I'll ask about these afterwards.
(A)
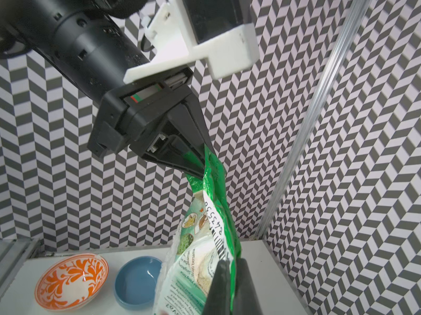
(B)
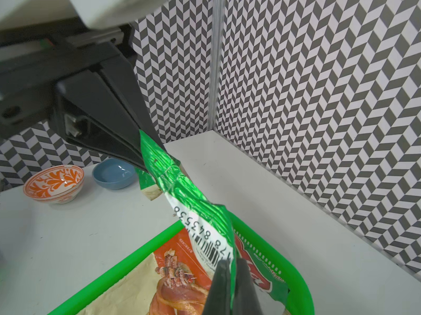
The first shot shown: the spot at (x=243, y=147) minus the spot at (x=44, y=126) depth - 18.2 cm
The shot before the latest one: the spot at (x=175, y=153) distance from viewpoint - 18.0 cm
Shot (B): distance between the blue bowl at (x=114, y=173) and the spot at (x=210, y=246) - 58.6 cm
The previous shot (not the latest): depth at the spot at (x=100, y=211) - 49.4 cm
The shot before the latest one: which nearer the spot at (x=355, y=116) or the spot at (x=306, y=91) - the spot at (x=355, y=116)
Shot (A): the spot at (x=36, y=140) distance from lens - 39.1 cm
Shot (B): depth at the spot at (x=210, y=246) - 9.3 cm
